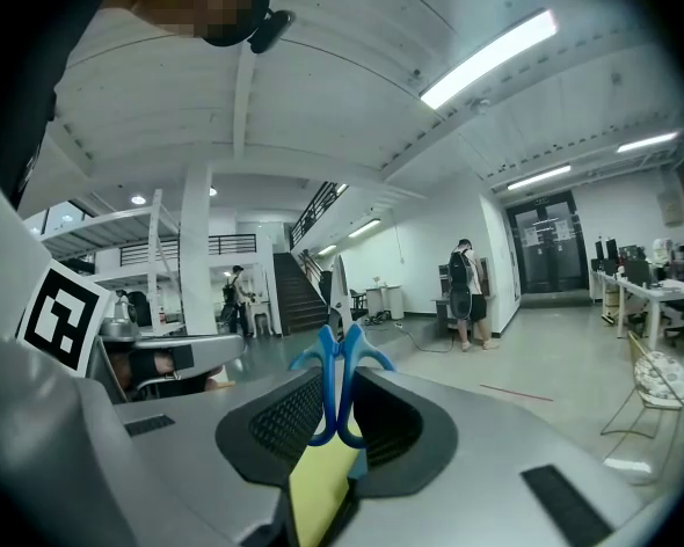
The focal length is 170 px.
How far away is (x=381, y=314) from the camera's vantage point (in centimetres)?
361.7

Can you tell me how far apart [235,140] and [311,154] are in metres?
0.912

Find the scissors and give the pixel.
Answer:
(326, 384)

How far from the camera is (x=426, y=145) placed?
1.682 meters

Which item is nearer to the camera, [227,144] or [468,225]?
[227,144]

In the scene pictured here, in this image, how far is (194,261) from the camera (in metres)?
1.263

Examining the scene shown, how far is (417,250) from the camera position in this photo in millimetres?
3266

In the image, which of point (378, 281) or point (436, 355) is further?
point (378, 281)

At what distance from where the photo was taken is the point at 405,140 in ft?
5.845

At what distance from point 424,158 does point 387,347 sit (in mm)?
2714

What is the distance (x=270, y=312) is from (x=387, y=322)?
2403 millimetres

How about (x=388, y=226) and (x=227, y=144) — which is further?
(x=388, y=226)

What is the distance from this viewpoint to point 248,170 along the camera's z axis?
1.645 m

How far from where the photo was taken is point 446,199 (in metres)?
2.674

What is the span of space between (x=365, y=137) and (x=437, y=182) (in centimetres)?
181.9

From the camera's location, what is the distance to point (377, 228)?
4179 mm

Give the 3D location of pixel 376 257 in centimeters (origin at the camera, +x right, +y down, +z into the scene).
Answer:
(84.8, -39.1, 426.0)

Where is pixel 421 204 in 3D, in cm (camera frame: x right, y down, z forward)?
(155.1, -136.0, 311.5)
